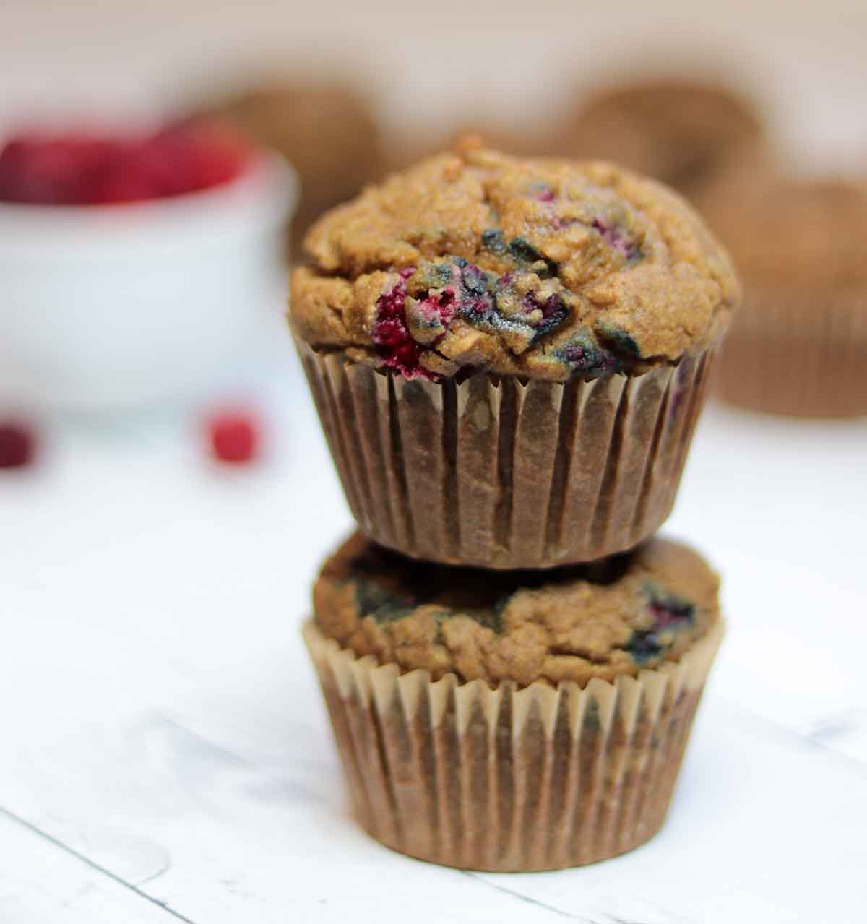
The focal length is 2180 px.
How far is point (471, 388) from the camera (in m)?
0.34
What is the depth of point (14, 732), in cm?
41.8
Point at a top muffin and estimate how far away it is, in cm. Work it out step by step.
Position in the image: (512, 271)
Edges: (298, 271), (730, 271)
Size in pixels = 730 − 298 = 432 px
Actual size ≈ 6.9 cm
Depth = focal length × actual size / size in pixels = 2180 × 6.9 / 432 = 34.8 cm
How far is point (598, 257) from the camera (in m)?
0.35
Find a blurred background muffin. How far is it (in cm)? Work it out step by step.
Position in the image: (665, 129)
Edges: (562, 128), (761, 133)
Size in pixels = √((761 − 562)² + (133 − 128)²) = 199 px
Actual size ≈ 6.2 cm
Depth = focal length × actual size / size in pixels = 2180 × 6.2 / 199 = 67.9 cm
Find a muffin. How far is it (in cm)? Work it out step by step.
Position in the image: (512, 353)
Edges: (331, 449), (719, 245)
Size in pixels = √((719 − 331)² + (449 − 245)²) = 438 px
Actual size ≈ 7.1 cm
Depth = focal length × actual size / size in pixels = 2180 × 7.1 / 438 = 35.3 cm
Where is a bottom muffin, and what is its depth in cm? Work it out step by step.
Position in the image: (511, 699)
Edges: (330, 707), (700, 692)
Size in pixels = √((700 − 330)² + (707 − 692)²) = 370 px
Actual size ≈ 6.2 cm
Depth = focal length × actual size / size in pixels = 2180 × 6.2 / 370 = 36.5 cm
